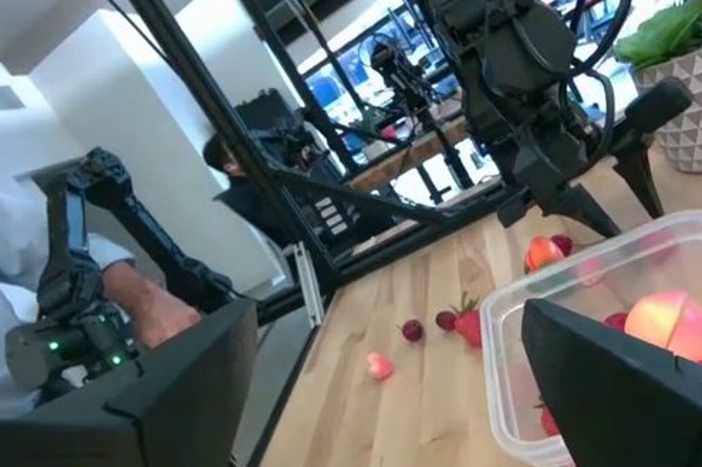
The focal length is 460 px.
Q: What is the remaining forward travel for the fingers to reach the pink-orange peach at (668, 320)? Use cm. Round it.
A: The pink-orange peach at (668, 320) is 14 cm ahead.
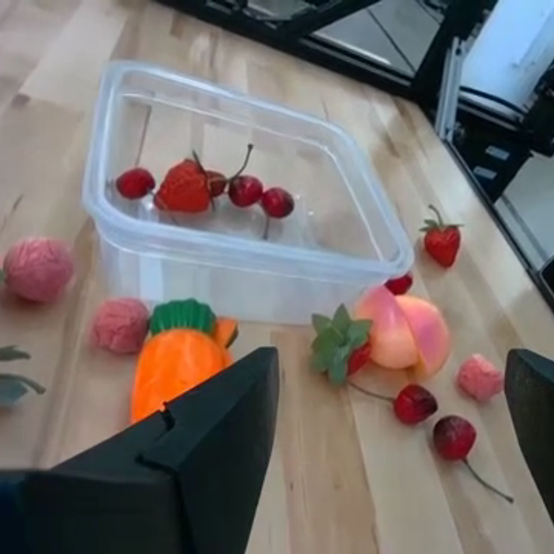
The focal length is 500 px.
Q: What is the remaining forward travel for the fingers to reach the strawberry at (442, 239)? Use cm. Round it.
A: The strawberry at (442, 239) is 31 cm ahead.
